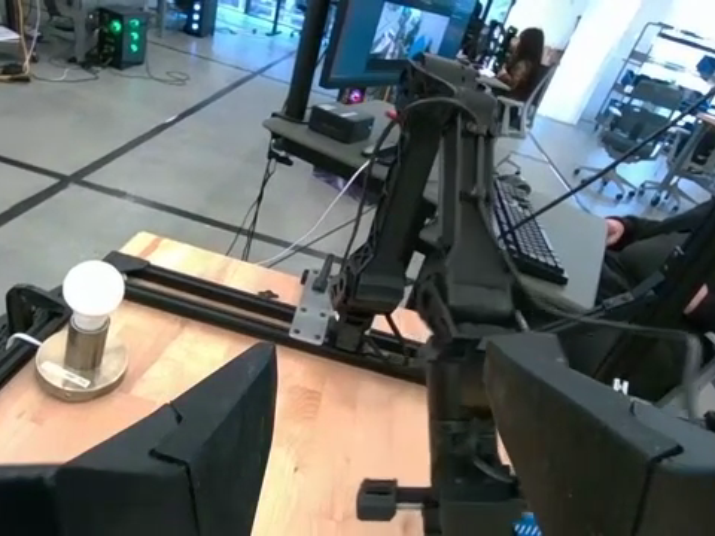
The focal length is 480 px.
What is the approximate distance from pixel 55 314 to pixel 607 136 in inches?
218.75

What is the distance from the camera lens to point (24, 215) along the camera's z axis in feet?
7.18

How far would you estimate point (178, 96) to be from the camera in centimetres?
421.6

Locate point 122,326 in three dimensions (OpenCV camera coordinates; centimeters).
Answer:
(-31.6, 7.9, 63.1)

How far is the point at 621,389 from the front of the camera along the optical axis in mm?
662

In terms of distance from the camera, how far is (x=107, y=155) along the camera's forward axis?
9.627ft

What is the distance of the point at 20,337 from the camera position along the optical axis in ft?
1.78

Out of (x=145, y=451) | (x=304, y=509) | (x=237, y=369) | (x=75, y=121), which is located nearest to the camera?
(x=145, y=451)

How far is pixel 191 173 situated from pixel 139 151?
0.41 m

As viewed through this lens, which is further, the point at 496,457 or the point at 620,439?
the point at 496,457

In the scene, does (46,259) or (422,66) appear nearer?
(422,66)

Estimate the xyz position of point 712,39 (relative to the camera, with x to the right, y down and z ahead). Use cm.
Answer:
(345.0, -222.6, 484.6)

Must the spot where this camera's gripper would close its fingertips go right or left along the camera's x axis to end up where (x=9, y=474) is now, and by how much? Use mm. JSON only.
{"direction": "left", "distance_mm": 30}

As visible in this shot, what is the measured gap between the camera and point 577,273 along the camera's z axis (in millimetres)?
1007

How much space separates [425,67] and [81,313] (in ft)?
1.43

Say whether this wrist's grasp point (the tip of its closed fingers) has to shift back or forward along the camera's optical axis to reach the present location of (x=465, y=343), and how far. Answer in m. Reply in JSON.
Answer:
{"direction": "forward", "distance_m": 0.270}

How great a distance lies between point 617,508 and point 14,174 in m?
3.08

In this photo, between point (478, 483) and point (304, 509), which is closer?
point (478, 483)

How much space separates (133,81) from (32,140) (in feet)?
5.51

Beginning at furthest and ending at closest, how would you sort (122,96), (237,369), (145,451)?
(122,96), (237,369), (145,451)

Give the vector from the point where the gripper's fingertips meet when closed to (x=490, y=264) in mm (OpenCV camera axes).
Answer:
(110, -23, 315)

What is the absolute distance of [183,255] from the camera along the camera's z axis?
80.1 cm

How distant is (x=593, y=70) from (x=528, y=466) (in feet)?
19.12

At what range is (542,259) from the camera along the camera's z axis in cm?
93.5

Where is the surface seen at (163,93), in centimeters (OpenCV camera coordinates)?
(-172.5, -155.0, 418.5)

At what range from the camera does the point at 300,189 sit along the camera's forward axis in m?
3.23

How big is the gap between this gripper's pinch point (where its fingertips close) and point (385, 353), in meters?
0.61
